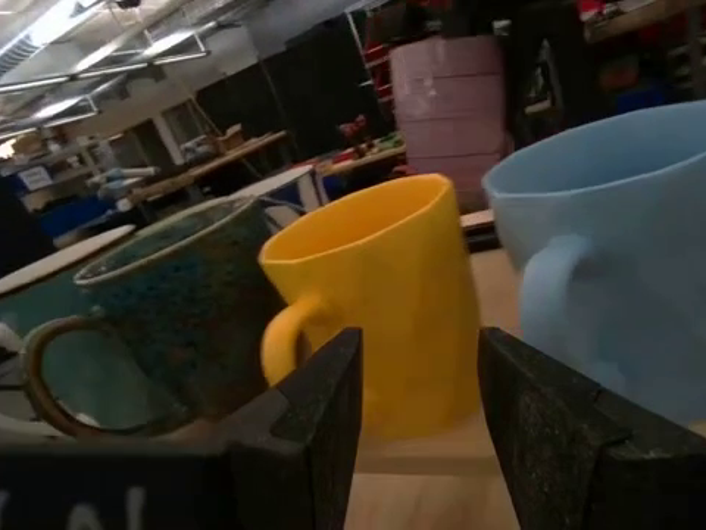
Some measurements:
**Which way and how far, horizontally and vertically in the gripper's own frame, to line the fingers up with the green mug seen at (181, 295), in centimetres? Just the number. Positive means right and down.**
[-10.7, 3.2]

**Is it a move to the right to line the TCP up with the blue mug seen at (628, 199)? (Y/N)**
Y

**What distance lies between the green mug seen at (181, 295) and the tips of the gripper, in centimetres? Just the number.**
15.6

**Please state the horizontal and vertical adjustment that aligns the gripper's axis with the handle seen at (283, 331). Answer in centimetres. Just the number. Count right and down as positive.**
[-4.8, 2.6]

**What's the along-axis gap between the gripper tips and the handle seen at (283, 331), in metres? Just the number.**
0.060

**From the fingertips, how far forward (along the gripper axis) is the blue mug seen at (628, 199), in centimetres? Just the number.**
3.9

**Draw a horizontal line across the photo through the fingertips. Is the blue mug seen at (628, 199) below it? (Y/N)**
N

